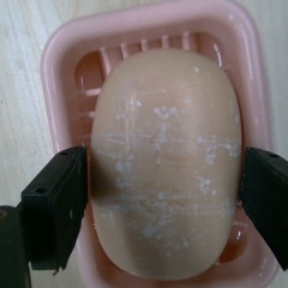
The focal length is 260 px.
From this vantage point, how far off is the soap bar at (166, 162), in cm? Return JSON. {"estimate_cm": 9.2}
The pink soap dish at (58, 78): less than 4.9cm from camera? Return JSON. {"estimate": false}
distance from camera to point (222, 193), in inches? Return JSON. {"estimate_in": 3.7}
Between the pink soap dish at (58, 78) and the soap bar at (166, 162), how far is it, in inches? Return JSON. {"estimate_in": 2.0}
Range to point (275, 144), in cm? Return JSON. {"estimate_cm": 13.3}
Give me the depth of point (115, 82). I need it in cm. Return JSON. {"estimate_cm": 9.4}
